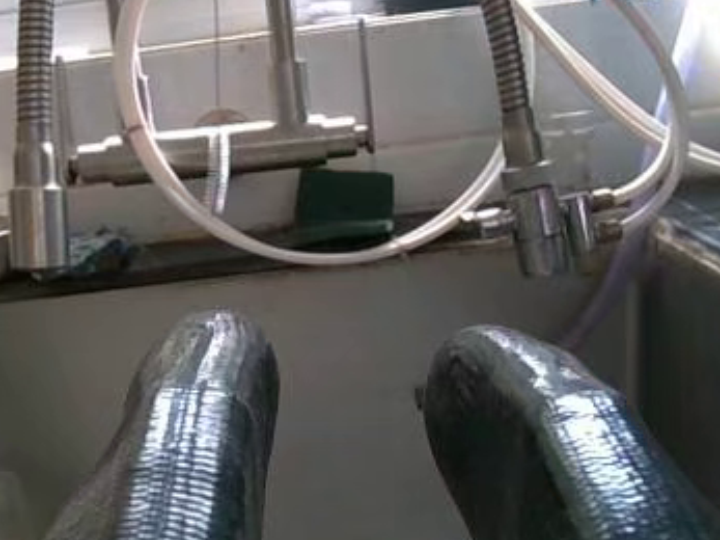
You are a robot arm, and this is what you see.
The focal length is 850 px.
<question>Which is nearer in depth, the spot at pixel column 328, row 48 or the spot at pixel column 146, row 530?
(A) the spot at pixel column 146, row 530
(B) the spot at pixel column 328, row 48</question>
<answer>A</answer>
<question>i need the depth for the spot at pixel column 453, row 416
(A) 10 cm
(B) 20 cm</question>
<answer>A</answer>
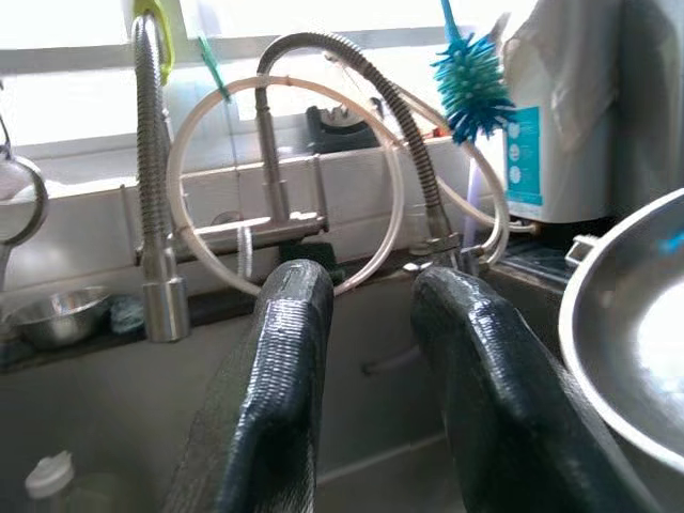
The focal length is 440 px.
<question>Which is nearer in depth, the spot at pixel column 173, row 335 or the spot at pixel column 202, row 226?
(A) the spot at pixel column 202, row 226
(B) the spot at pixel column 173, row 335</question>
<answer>B</answer>
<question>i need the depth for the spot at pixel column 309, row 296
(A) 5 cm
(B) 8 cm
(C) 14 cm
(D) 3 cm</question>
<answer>B</answer>
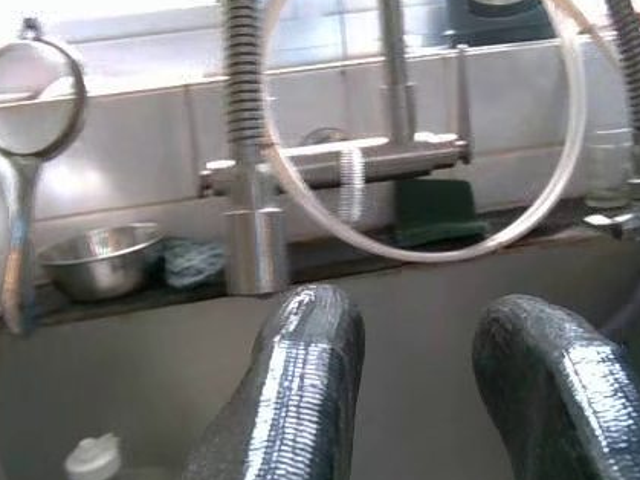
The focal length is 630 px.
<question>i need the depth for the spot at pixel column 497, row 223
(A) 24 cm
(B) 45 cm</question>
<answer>B</answer>
